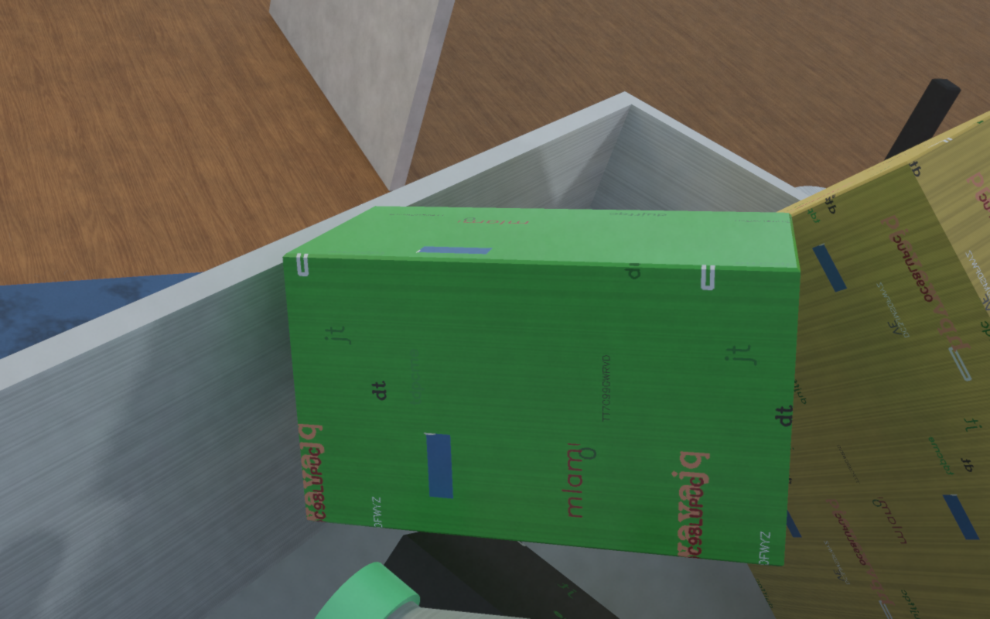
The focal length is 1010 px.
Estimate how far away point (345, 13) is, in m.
2.015
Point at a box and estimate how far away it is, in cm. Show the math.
Location: (551, 376)
Opposite edges: (293, 362), (794, 390)
Size in pixels = sqrt((794 - 293)^2 + (390 - 362)^2) = 502 px
True size: about 12.7 cm
Depth = focal length * true size / size in pixels = 1010 * 12.7 / 502 = 25.6 cm
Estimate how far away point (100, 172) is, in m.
1.708
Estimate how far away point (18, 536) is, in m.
0.256
